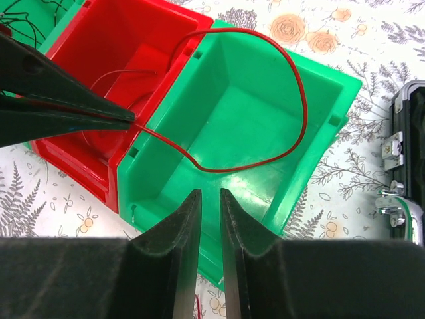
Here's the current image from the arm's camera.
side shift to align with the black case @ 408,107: 6 in to the right
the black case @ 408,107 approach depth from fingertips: 3 in
